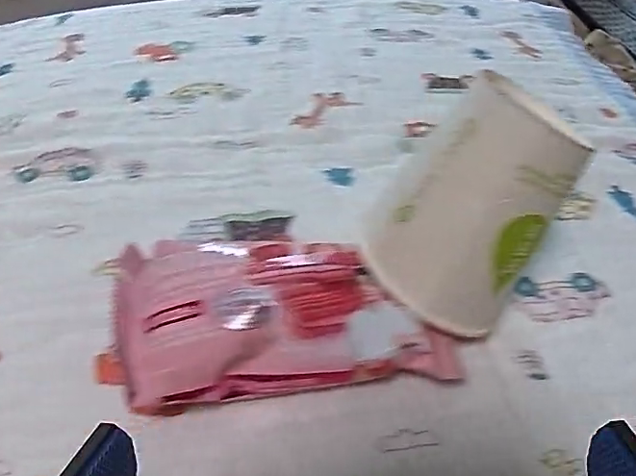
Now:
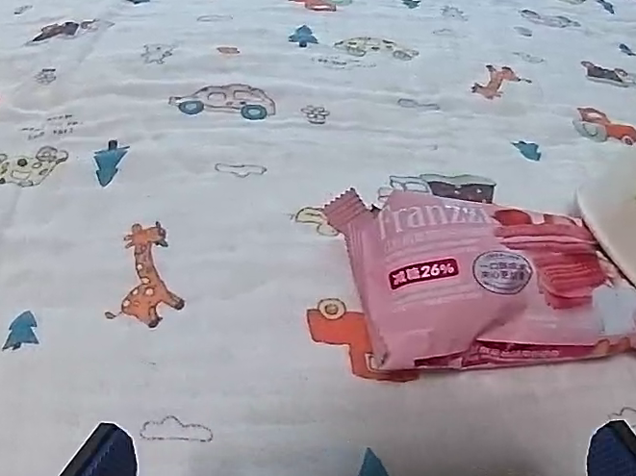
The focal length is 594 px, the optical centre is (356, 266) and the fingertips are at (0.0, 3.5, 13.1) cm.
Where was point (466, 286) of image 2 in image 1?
[207, 326]
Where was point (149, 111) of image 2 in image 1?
out of view
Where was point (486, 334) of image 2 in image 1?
[233, 368]
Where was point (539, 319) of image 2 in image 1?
[289, 350]
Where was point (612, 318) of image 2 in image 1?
[369, 342]
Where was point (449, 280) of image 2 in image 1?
[193, 321]
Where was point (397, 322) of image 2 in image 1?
[149, 363]
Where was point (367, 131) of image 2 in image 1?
[179, 178]
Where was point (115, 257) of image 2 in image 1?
out of view
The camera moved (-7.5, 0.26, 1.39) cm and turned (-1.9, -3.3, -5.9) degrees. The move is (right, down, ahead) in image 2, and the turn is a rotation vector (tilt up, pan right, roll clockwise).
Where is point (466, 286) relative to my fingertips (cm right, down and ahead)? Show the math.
Match in image 1: (207, 326)
Lens distortion: small
With the camera's turn undone = (207, 326) rotated by (1.9, 3.3, 5.9) degrees = (239, 292)
Parallax in x = 239 - 466 = -227 px
Pixels from centre = 239 - 356 = -117 px
Depth = (focal length · move right - pixels from centre · move ahead) / parallax = (594 · (-7.5) - (-117) · 1.39) / (-227) = (-4455 - (-162.63)) / (-227) = -4292.37 / (-227) = 18.9 cm
Right of the camera = (x - centre x) · depth / focal length = (466 - 356) · 18.9 / 594 = 3.5 cm
Down from the camera = (y - centre y) · depth / focal length = (286 - 266) · 18.9 / 594 = 0.6 cm
Offset = (right, down, depth) - fingertips = (3.5, 0.6, 18.9) - (0.0, 3.5, 13.1) = (3.5, -2.9, 5.8) cm
If I closed now, would that point be between the fingertips? no
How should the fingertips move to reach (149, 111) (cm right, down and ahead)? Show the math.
Match in image 1: out of view, so can't triangulate
Estimated depth ≈ 27.9 cm
Right of the camera ≈ -10.4 cm
Down from the camera ≈ -7.8 cm
Offset = (right, down, depth) - fingertips = (-10.4, -7.8, 27.9) - (0.0, 3.5, 13.1) = (-10.4, -11.3, 14.8) cm
If I closed now, would that point be between the fingertips? no
